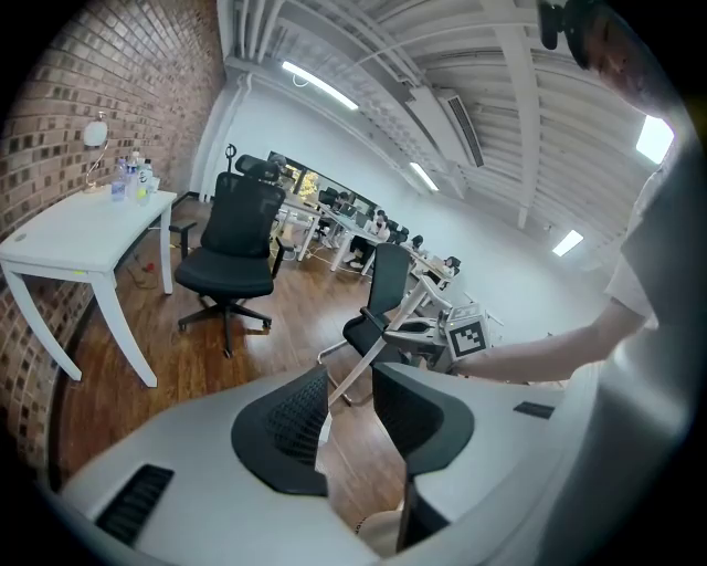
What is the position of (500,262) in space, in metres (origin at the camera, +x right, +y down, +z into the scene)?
(3.594, -0.348, 3.086)

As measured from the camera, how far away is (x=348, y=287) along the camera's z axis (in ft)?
7.934

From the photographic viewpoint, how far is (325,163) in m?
3.401

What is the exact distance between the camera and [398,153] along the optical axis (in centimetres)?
355.4

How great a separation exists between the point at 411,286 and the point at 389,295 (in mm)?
3170

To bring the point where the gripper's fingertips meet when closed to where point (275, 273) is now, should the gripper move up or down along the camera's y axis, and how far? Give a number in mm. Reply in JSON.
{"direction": "up", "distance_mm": 78}

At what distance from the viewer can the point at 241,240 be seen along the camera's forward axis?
40.22 inches

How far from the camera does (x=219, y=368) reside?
770 millimetres

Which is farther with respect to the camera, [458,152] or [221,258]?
[458,152]

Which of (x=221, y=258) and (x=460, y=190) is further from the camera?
(x=460, y=190)

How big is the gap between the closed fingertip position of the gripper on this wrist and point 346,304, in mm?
1945

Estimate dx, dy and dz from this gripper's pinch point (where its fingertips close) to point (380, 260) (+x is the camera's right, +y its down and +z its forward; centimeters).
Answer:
(16.3, -14.2, 74.2)

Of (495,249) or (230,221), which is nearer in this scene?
(230,221)

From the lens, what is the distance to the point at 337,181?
3849 mm

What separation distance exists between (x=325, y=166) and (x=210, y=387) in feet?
13.973

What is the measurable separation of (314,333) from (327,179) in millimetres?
3773

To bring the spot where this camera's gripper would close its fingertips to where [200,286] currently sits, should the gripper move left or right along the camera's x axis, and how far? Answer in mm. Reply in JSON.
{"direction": "left", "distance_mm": 688}

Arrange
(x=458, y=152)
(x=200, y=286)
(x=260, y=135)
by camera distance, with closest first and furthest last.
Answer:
1. (x=200, y=286)
2. (x=458, y=152)
3. (x=260, y=135)

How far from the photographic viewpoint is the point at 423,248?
4.525m

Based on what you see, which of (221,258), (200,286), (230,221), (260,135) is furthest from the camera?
(260,135)

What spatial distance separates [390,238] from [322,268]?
164.3cm

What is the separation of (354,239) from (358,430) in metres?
3.042

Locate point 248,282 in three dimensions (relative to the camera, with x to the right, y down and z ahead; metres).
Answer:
(-0.502, 0.026, 0.766)

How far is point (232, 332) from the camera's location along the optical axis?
101.5cm

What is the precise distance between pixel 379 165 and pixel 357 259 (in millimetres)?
2929

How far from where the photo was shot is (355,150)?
3.517m

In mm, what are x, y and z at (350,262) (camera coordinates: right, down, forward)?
(57, -289, 3209)
